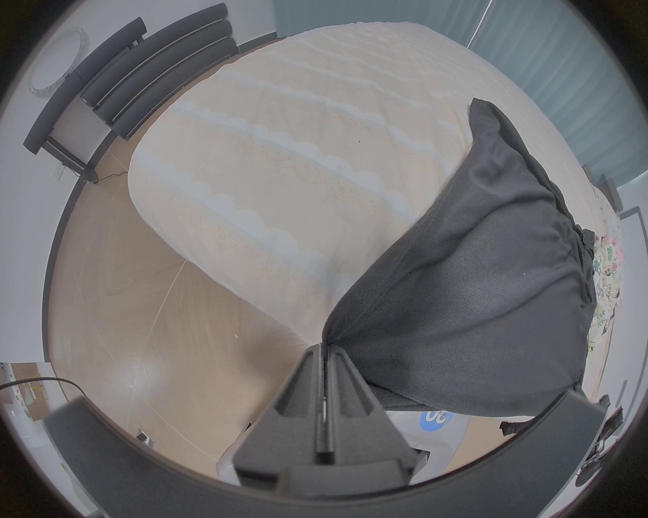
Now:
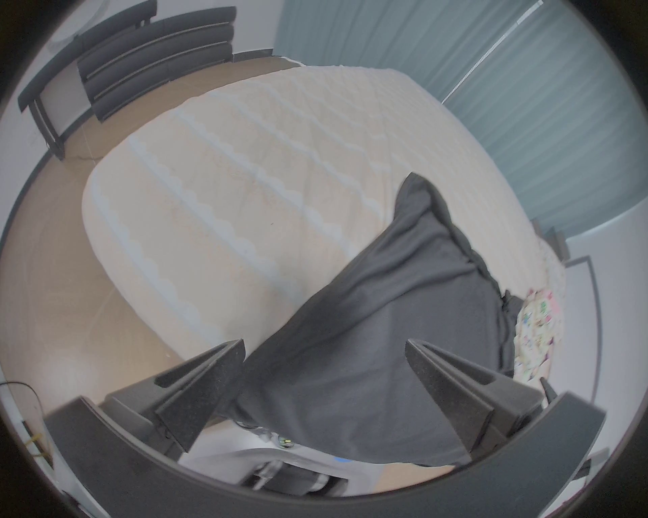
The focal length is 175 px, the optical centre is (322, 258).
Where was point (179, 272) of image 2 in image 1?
[262, 200]
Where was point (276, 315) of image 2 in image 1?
[390, 233]
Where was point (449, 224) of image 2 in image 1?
[523, 149]
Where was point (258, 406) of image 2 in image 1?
[380, 357]
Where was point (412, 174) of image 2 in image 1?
[475, 100]
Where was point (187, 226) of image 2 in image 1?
[262, 153]
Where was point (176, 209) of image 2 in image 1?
[246, 142]
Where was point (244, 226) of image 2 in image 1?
[329, 145]
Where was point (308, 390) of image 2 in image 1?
[438, 326]
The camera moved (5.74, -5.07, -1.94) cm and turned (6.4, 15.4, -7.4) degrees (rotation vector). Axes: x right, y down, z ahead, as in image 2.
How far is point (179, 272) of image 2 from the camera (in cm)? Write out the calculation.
Same point in image 1: (262, 200)
Lens distortion: too large to triangulate
Depth ≈ 13.1 cm
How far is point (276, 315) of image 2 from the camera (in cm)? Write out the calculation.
Same point in image 1: (390, 233)
Lens distortion: small
With the camera's turn undone = (390, 233) rotated by (-6.4, -15.4, 7.4) degrees = (341, 259)
Disparity in x = 341 - 276 = 65 px
Pixels from centre = 341 - 322 = 19 px
Depth = (focal length × move right - pixels from centre × move ahead) / disparity = (175 × 5.74 - 19 × (-1.94)) / 65 = (1004.5 - (-36.86)) / 65 = 1041.36 / 65 = 16.0 cm
